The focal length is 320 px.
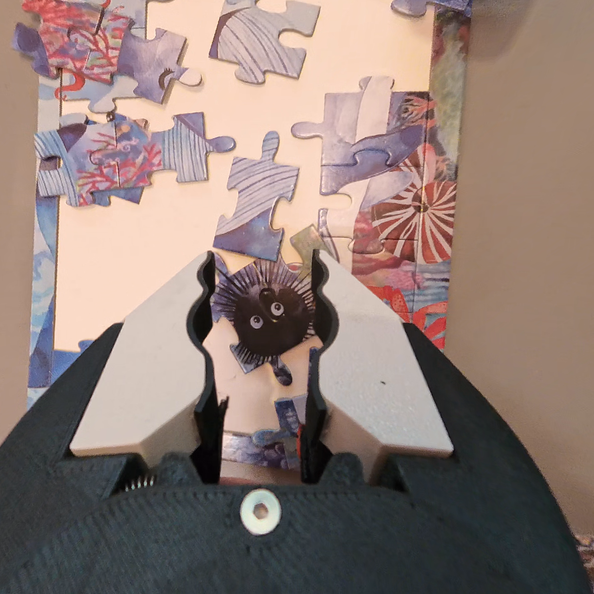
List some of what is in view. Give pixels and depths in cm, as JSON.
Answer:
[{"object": "table", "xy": [540, 288], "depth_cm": 15.8}, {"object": "cream puzzle tray", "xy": [129, 278], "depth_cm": 16.4}, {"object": "red striped shell", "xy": [415, 211], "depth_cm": 15.8}]

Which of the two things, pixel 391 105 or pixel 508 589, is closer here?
pixel 508 589

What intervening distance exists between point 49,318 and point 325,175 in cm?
16.7

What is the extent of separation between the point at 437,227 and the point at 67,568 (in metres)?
0.166

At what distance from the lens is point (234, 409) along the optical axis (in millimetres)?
166

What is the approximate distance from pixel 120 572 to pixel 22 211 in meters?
0.198

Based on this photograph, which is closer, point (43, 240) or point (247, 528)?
point (247, 528)

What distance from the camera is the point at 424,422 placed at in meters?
0.070

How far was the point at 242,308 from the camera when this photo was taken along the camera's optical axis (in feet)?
0.533

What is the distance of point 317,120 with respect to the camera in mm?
156

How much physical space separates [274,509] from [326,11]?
199 millimetres

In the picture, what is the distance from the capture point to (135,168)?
0.160 m

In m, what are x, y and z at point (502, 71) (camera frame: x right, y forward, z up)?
(0.091, 0.153, 0.102)

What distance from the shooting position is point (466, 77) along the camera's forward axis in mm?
153

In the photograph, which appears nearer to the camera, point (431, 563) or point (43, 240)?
point (431, 563)

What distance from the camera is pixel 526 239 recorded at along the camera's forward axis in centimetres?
15.7

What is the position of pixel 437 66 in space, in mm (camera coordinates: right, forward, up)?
(63, 153, 107)

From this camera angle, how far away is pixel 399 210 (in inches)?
6.22
